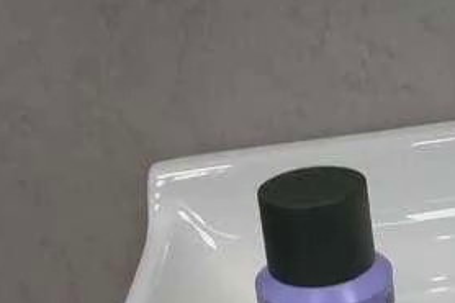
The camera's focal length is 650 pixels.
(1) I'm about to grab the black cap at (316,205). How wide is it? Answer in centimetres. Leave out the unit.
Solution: 3.1
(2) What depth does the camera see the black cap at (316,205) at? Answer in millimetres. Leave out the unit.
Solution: 185
